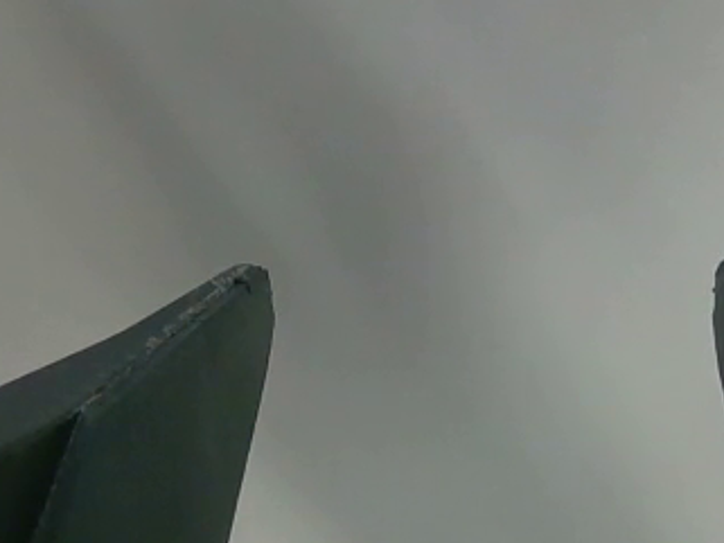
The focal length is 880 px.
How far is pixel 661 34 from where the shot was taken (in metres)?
0.202

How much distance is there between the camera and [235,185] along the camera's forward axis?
235 mm

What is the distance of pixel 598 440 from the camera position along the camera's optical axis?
0.249 m

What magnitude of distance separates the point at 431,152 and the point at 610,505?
118 mm

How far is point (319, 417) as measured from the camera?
0.259 meters

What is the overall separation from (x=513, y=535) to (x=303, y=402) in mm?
74

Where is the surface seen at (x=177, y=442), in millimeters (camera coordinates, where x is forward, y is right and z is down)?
(113, -22, 20)

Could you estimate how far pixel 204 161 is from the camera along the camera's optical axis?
23.4 cm

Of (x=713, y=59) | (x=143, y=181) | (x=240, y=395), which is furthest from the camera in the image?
(x=143, y=181)

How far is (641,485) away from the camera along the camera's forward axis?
25.3 centimetres

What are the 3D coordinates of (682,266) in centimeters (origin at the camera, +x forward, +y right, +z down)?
(22.5, 8.4, -0.1)

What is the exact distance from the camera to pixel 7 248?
0.254 metres

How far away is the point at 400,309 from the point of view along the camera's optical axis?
0.793 feet

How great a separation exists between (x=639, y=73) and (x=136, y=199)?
135 millimetres

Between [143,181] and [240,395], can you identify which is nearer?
[240,395]

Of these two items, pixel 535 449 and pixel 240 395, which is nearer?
pixel 240 395

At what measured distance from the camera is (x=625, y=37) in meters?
0.204

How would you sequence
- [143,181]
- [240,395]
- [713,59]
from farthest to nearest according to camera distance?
[143,181] → [713,59] → [240,395]

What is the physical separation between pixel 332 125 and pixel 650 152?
0.266 feet

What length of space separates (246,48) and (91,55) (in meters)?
0.040

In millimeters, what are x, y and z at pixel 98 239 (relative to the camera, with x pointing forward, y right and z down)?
(248, -70, -9)

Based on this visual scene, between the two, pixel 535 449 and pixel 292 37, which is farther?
pixel 535 449
